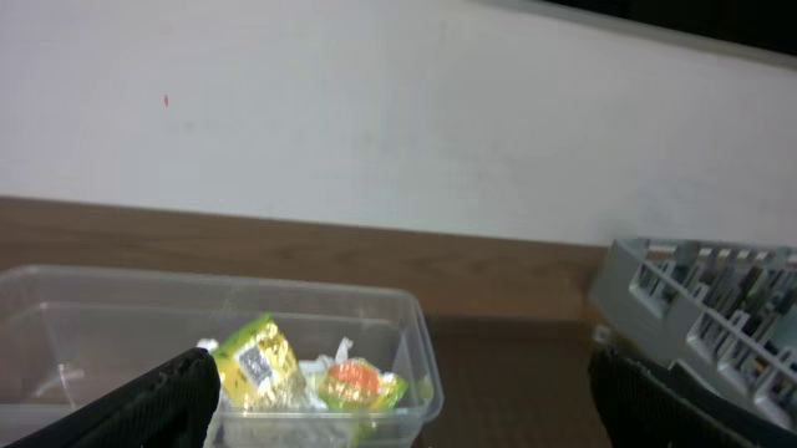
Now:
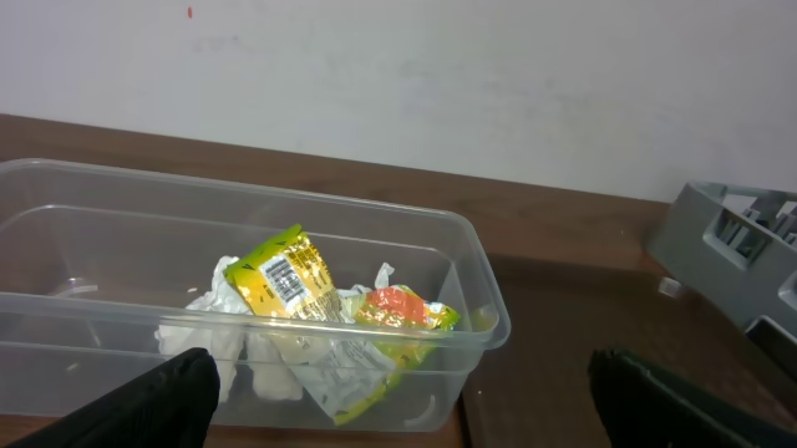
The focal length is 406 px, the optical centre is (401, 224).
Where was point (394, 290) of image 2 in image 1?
[352, 364]
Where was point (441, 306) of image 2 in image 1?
[392, 376]
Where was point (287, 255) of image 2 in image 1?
[257, 342]
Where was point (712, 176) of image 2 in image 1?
[646, 222]
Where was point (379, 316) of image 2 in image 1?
[339, 388]
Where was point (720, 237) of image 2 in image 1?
[645, 286]
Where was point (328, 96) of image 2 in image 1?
[295, 168]
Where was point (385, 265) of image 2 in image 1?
[344, 340]
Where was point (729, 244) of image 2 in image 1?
[651, 293]
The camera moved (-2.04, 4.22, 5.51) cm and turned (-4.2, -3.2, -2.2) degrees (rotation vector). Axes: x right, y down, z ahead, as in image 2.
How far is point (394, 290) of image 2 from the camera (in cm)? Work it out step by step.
Match in image 1: (352, 364)
Lens distortion: small
Without the rotation = (352, 364) rotated by (4.2, 3.2, 2.2) degrees = (371, 329)
Disparity in y = 329 − 290 = 39 px
Pixels from centre = 329 − 224 = 105 px
Depth = (focal length × move down − pixels from centre × move ahead) / disparity = (406 × 4.22 − 105 × 5.51) / 39 = (1713.32 − 578.55) / 39 = 1134.77 / 39 = 29.1 cm
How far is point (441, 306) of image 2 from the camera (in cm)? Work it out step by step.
Match in image 1: (392, 376)
Lens distortion: small
Without the rotation = (392, 376) rotated by (4.2, 3.2, 2.2) degrees = (410, 343)
Disparity in y = 343 − 306 = 37 px
Pixels from centre = 343 − 224 = 119 px
Depth = (focal length × move down − pixels from centre × move ahead) / disparity = (406 × 4.22 − 119 × 5.51) / 37 = (1713.32 − 655.69) / 37 = 1057.63 / 37 = 28.6 cm
